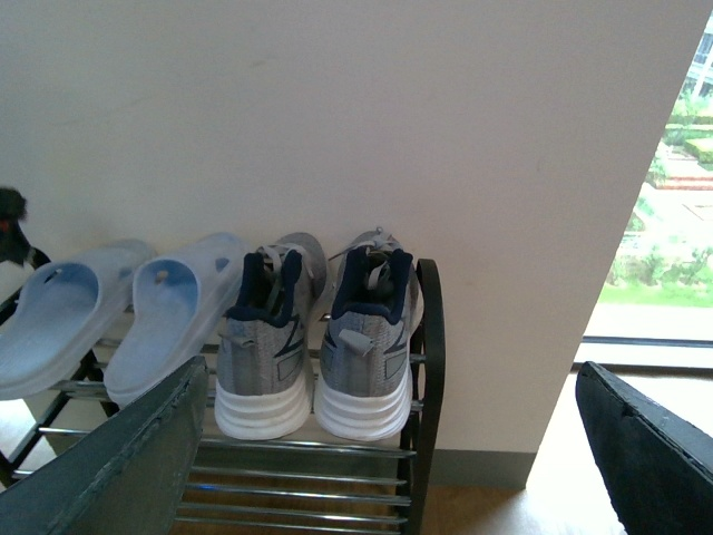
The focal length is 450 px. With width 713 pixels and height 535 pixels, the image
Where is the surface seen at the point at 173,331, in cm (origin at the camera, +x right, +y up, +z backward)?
(-16.5, -5.3, -39.7)

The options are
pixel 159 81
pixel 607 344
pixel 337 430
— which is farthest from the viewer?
pixel 607 344

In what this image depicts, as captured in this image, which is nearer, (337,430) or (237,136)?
(337,430)

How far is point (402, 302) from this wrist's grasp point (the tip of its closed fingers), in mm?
254

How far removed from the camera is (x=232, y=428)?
0.35 meters

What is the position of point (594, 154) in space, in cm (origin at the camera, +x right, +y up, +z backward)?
(25.6, 12.8, -47.4)

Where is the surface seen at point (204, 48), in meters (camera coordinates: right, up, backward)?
(-0.150, 0.221, -0.433)

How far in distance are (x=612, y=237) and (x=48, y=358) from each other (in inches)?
23.57

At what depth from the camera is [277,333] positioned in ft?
1.14

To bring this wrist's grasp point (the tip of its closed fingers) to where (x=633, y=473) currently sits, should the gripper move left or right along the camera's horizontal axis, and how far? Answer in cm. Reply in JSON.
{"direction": "right", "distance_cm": 4.3}

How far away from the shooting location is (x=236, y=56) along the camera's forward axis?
436mm

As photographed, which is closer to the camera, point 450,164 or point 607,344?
point 450,164

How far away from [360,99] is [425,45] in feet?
0.26

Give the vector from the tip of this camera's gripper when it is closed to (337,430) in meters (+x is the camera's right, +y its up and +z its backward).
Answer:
(-0.024, -0.104, -0.255)

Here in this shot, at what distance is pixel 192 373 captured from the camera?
9.1cm

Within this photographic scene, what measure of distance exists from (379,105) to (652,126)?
0.936 ft

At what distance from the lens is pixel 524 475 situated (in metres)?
0.78

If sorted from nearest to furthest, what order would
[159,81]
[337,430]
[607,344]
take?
[337,430] < [159,81] < [607,344]

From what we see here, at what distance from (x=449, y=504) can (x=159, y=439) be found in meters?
0.82

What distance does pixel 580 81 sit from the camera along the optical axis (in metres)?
0.44

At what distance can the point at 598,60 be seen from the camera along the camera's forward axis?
0.43 metres

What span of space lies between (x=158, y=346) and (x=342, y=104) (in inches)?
11.55

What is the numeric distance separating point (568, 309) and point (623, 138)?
218 mm

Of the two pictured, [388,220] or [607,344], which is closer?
[388,220]

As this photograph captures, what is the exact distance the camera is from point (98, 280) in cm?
43.1

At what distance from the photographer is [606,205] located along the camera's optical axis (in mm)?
504

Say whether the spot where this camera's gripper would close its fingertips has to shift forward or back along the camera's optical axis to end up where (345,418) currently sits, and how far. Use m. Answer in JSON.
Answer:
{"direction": "forward", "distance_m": 0.248}
